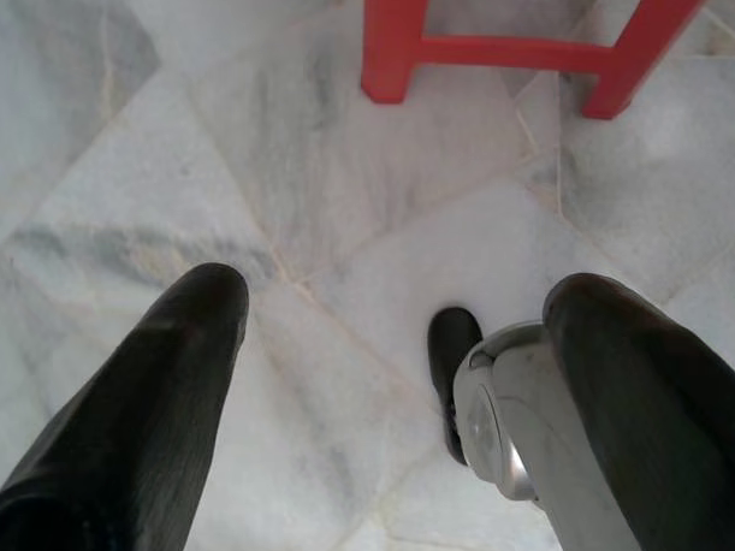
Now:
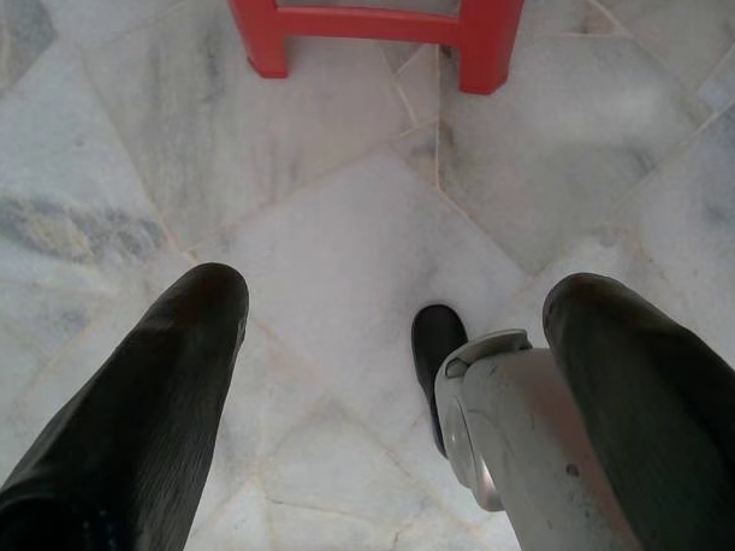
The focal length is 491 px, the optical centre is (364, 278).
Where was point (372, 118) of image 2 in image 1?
[490, 144]
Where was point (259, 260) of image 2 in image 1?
[376, 290]
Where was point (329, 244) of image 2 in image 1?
[448, 274]
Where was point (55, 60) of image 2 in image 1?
[159, 88]
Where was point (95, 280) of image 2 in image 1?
hidden
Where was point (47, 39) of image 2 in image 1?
[151, 66]
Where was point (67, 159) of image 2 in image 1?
[173, 188]
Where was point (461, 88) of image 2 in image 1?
[582, 113]
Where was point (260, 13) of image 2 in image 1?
[403, 43]
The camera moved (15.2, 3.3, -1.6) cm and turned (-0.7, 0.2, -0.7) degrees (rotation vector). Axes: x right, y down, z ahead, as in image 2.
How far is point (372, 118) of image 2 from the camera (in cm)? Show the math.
In image 1: (490, 144)
Lens distortion: small
With the camera's turn undone = (490, 144) rotated by (0.7, -0.2, 0.7) degrees = (490, 139)
Shift in x = 490 - 372 = 118 px
Pixels from centre = 490 - 364 = 126 px
Depth = (focal length * move right - pixels from centre * move ahead) / shift = (491 * 15.2 - 126 * (-1.6)) / 118 = (7463.2 - (-201.6)) / 118 = 7664.8 / 118 = 65.0 cm
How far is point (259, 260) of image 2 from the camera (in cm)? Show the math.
In image 1: (376, 290)
Lens distortion: small
With the camera's turn undone = (376, 290) rotated by (0.7, -0.2, 0.7) degrees = (374, 284)
Shift in x = 374 - 259 = 115 px
Pixels from centre = 374 - 364 = 10 px
Depth = (focal length * move right - pixels from centre * move ahead) / shift = (491 * 15.2 - 10 * (-1.6)) / 115 = (7463.2 - (-16)) / 115 = 7479.2 / 115 = 65.0 cm
